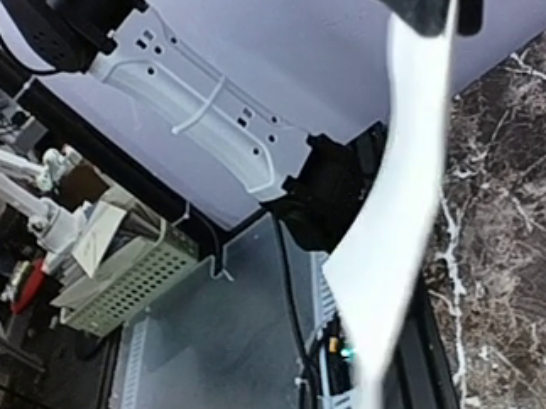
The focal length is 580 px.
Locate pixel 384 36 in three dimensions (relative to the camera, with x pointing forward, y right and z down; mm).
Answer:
(669, 132, -203)

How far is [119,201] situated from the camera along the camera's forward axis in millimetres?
973

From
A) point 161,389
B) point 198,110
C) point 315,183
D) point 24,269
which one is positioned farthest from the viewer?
point 24,269

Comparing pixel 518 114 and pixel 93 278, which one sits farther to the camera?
pixel 93 278

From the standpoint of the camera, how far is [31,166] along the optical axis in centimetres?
122.1

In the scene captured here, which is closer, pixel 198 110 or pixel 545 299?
pixel 545 299

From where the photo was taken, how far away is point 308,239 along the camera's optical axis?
0.522 metres

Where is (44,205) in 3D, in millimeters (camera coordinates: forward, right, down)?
(1311, -543, 8)

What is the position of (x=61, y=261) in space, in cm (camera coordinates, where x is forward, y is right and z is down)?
(128.9, -49.2, 13.5)

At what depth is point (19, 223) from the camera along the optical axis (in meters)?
3.229

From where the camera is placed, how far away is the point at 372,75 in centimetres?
70.0

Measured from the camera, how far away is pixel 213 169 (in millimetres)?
795

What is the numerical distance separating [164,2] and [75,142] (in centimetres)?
22.8

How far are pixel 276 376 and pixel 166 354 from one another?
250mm

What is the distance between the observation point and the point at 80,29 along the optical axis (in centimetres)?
40.5

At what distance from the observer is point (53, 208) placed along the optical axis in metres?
1.329

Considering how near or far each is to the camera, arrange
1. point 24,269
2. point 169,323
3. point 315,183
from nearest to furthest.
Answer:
1. point 315,183
2. point 169,323
3. point 24,269

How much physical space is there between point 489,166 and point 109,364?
0.667 meters

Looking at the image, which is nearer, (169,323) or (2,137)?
(169,323)

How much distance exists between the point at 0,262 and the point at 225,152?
3.278m

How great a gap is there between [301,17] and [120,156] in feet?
1.004

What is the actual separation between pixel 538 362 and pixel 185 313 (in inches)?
21.14

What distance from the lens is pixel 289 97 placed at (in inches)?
28.40
